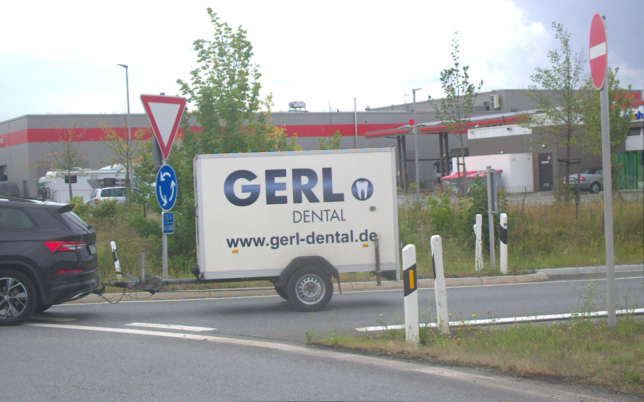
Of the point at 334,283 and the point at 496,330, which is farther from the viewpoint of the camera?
the point at 334,283

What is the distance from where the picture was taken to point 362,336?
38.3 feet

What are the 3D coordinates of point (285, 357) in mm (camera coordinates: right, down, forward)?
(-314, 1484, 10686)

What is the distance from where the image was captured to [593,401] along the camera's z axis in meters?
8.13

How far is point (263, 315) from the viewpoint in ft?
47.9

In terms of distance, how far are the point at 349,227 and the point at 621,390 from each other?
6.82 metres

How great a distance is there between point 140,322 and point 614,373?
6.97 m

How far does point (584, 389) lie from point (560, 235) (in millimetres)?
22296

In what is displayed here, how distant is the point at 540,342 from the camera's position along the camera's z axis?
10.4 metres

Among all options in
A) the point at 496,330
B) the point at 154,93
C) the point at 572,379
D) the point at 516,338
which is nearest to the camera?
the point at 572,379

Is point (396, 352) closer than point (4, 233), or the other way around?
point (396, 352)

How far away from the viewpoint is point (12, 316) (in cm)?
1432

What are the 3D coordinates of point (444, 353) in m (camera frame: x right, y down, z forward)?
(1.14, 1.42, 10.50)

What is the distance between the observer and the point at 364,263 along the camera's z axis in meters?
15.0

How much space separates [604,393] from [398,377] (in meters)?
1.74

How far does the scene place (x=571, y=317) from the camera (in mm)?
12815

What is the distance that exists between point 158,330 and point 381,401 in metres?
5.65

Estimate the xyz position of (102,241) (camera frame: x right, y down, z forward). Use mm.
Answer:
(-2771, 567, 14633)

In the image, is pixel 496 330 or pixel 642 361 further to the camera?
pixel 496 330

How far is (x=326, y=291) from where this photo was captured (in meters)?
14.8

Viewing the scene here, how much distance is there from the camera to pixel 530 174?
65.6 meters

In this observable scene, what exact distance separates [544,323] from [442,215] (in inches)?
831

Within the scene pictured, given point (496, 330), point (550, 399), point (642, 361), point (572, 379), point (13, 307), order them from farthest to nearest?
point (13, 307) → point (496, 330) → point (642, 361) → point (572, 379) → point (550, 399)
